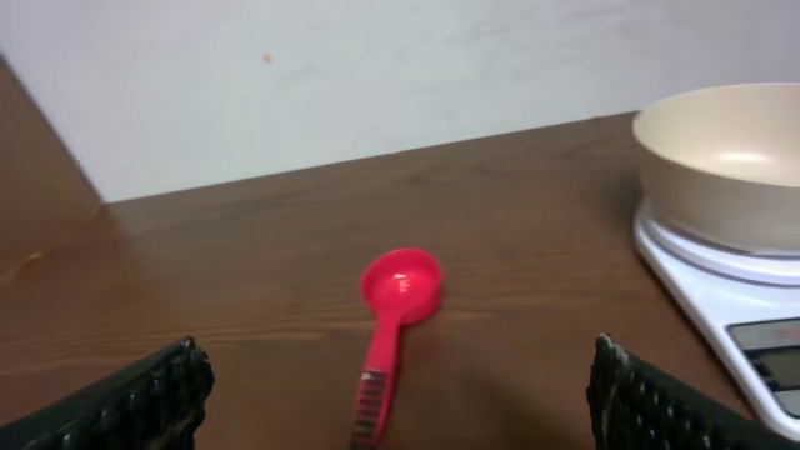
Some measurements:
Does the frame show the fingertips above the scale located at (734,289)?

No.

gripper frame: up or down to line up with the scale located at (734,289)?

In the gripper frame, pointing straight at the scale located at (734,289) requires the gripper to move down.

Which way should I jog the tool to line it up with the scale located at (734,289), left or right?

Aligning the TCP with the scale requires a shift to the right.

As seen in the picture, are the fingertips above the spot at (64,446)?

Yes.

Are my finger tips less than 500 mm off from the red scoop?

yes

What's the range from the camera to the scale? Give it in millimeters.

The scale sits 256 mm from the camera.

